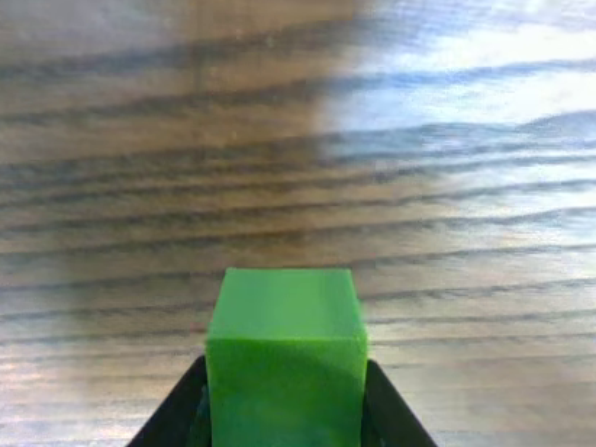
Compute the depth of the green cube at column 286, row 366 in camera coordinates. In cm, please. 7.4 cm.
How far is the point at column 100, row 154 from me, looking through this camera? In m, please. 0.108 m.
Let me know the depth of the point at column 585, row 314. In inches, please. 5.2 in.
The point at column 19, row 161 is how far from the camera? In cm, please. 10.7 cm.
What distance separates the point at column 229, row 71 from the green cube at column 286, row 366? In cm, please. 6.5 cm.
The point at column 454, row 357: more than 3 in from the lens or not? Yes.
